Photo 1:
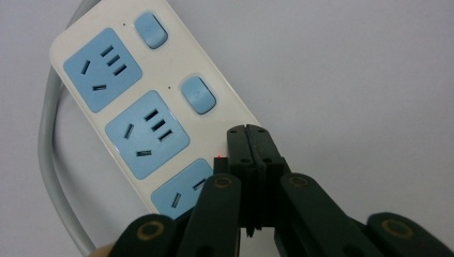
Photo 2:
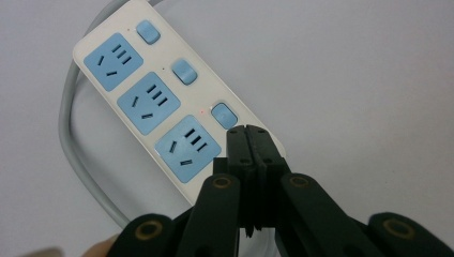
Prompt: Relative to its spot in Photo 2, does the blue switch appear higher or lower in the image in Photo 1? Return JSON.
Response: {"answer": "higher"}

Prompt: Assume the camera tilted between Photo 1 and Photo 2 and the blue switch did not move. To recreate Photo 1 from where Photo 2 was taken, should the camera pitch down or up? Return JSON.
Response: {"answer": "down"}

